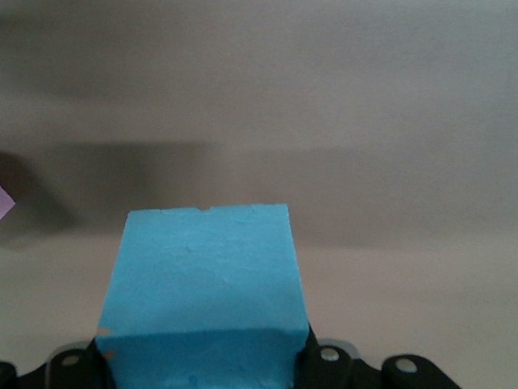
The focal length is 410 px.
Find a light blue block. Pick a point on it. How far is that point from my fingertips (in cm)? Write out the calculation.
Where the fingertips would meet: at (210, 313), depth ≈ 16.4 cm
Light blue block: at (206, 320), depth ≈ 11.6 cm
Ahead = object depth − fingertip depth = 11.6 − 16.4 = -4.8 cm
Right of the fingertips ≈ 0.2 cm
Down from the fingertips ≈ -1.5 cm
Distance = √(ahead² + right² + down²) = √((-4.8)² + 0.2² + (-1.5)²) = 5.0 cm
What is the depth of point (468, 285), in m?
0.313
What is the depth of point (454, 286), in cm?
31.4
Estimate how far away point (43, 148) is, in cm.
27.3
